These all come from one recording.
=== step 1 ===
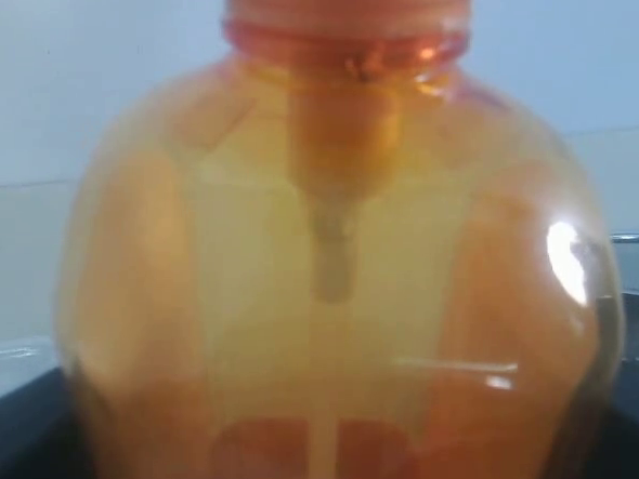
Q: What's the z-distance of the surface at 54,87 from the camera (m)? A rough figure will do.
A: ~0.42 m
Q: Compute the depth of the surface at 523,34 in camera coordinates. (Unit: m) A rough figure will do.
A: ~0.46 m
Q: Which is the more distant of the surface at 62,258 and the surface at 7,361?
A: The surface at 62,258
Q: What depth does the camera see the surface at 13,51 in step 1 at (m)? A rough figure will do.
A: ~0.40 m
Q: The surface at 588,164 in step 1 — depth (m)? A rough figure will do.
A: ~0.52 m
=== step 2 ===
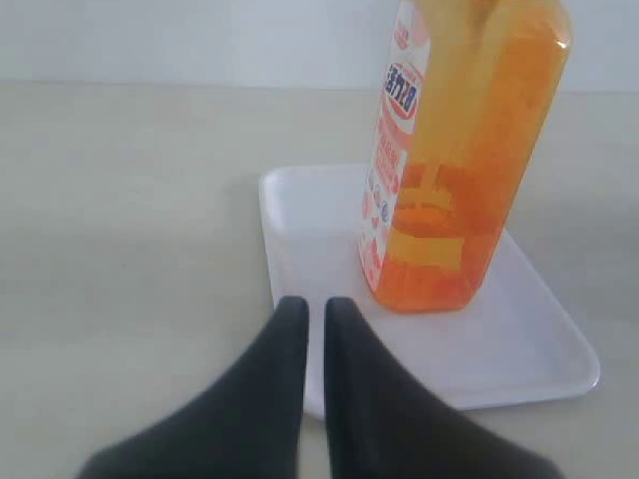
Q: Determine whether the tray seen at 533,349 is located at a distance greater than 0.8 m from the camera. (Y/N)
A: N
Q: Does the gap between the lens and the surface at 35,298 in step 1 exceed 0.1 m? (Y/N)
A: Y
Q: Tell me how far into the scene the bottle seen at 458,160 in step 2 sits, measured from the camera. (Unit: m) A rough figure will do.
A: ~0.30 m
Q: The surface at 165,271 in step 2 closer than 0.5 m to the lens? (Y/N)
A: Y
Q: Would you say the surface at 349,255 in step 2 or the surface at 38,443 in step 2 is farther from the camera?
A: The surface at 349,255 in step 2
